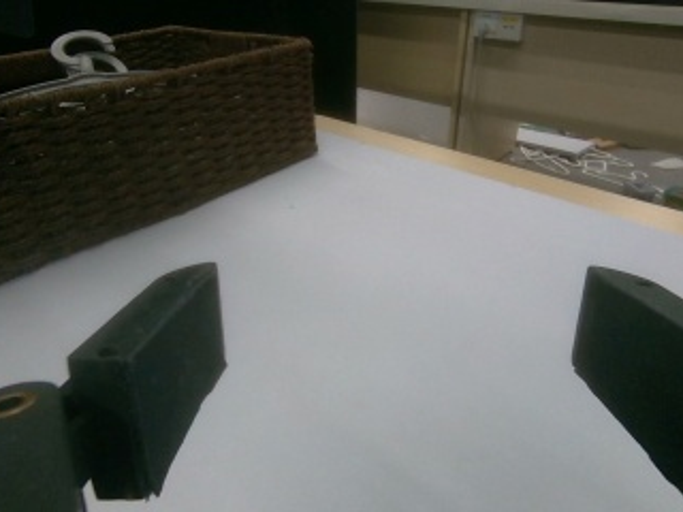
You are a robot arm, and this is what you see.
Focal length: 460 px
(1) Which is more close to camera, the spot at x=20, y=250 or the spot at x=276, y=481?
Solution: Between the spot at x=276, y=481 and the spot at x=20, y=250, the nearer to the camera turns out to be the spot at x=276, y=481.
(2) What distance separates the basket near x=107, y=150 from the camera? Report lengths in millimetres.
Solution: In camera coordinates, the basket near x=107, y=150 has a depth of 365 mm.
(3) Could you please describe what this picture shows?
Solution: Two dark gripper jaws are held open over a white table, with a brown woven basket holding a pale hooked item on the left, and a beige wall and some white items on a darker surface in the background.
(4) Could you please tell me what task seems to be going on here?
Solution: The robot's gripper, with its jaws open, seems to be getting ready to handle something on the table, perhaps an item from the woven container.
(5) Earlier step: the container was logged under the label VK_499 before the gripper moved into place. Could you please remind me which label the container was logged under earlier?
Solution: The container was logged under the label VK_499.
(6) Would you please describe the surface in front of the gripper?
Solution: It is a flat, white tabletop with a light wood-coloured edge.
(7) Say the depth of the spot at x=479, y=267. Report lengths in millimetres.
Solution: From where the picture was taken, the spot at x=479, y=267 is about 348 mm away.
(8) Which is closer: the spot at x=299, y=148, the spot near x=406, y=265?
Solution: Measured from the camera, the closer of the spot at x=299, y=148 and the spot near x=406, y=265 is the spot near x=406, y=265.
